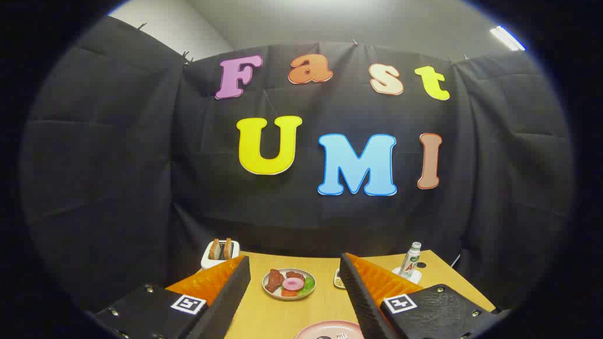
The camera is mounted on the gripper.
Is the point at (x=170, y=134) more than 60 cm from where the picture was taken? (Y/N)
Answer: Y
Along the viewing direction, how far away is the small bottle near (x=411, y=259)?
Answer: 56.1 cm
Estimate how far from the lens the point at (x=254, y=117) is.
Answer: 81.1 cm
